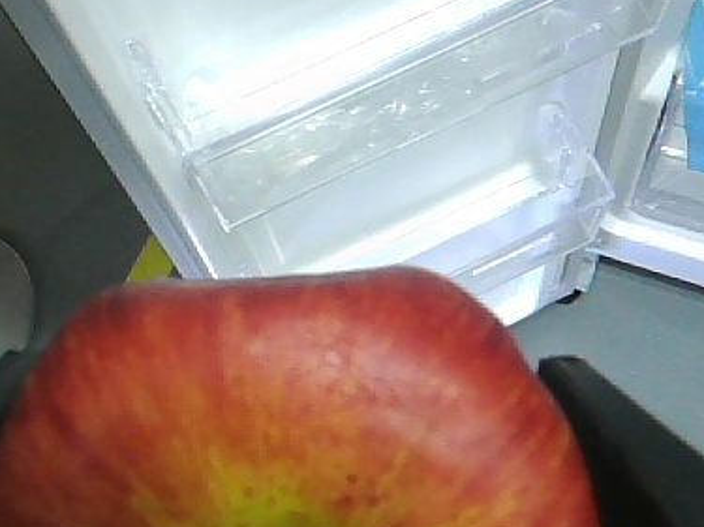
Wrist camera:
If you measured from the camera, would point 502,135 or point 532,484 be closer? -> Point 532,484.
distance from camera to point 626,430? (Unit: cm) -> About 9.6cm.
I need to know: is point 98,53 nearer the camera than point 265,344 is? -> No.
